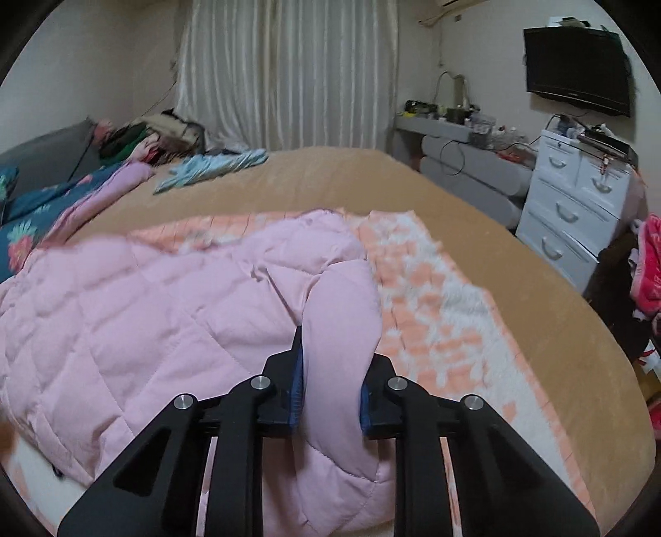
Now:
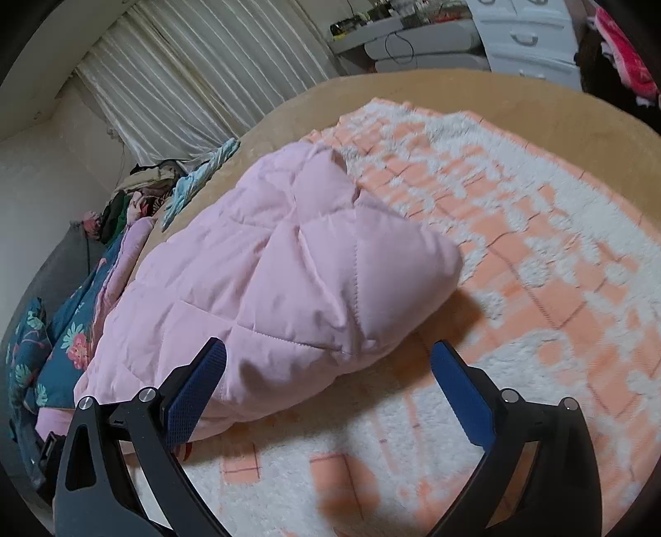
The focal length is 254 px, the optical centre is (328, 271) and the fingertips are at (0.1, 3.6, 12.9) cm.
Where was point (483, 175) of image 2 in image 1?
[468, 370]
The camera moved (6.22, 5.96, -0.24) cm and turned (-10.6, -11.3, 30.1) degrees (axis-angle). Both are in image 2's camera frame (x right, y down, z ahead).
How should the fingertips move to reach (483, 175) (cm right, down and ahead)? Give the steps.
Match in image 1: (468, 370)
Lens distortion: too large to triangulate
Depth by eye ≈ 19.5 cm
Right of the camera ≈ 14.7 cm
Down from the camera ≈ -9.0 cm
Offset = (right, down, depth) - fingertips = (14.7, -9.0, 19.5) - (0.1, 3.6, 12.9) = (14.6, -12.6, 6.6) cm
If I closed now, would that point be between the fingertips? no
